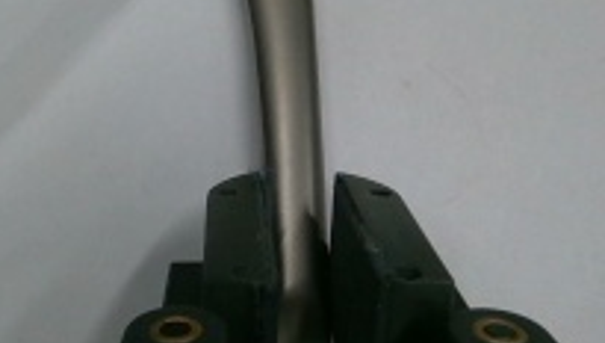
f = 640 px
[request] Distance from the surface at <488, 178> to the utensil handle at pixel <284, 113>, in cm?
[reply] That's roughly 4.1 cm.
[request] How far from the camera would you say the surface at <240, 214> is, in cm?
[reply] Close to 8.7 cm.
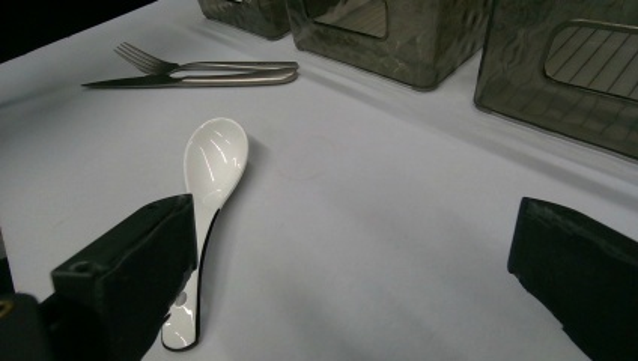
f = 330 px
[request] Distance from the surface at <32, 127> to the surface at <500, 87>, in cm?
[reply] That's roughly 39.0 cm.
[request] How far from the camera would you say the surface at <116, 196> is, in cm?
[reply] Close to 21.8 cm.
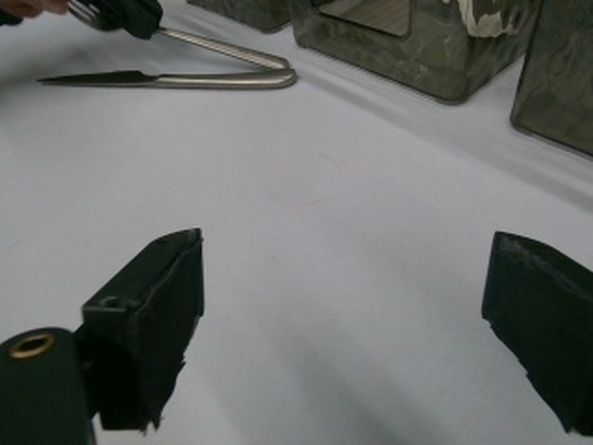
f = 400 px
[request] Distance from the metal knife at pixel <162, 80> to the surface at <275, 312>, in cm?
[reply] That's roughly 22.1 cm.
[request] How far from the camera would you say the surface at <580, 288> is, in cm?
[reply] Close to 6.8 cm.
